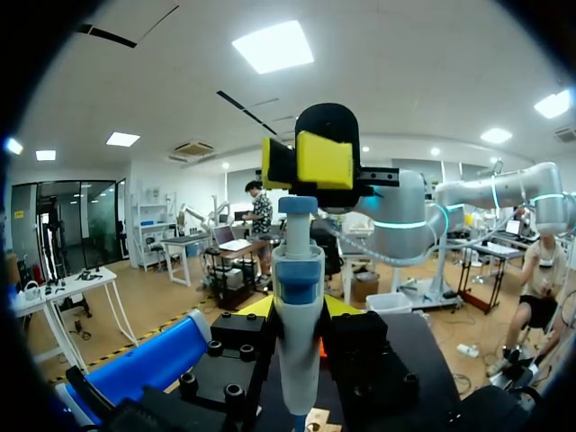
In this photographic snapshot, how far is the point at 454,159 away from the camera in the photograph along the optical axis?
3.844 m

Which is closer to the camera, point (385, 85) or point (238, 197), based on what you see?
point (385, 85)

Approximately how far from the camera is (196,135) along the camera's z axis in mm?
2883

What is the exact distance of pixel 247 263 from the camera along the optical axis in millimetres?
2736

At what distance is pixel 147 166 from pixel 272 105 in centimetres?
356.1

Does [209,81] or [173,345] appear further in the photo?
[209,81]

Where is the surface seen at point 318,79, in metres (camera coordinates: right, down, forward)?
(0.234, -1.638, 1.687)

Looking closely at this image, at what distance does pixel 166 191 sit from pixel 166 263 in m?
1.869

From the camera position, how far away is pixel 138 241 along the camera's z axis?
10.713 ft

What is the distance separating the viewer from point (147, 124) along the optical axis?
1.943m

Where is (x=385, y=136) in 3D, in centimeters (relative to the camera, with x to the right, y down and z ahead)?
(174.8, -175.6, 320.4)

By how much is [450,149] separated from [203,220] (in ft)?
17.429

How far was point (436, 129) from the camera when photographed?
8.189 ft

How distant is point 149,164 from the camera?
353.5cm

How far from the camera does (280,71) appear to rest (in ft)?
4.987

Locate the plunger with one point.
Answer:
[296,206]

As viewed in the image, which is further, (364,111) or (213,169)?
(213,169)

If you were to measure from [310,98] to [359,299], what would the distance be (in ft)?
8.644
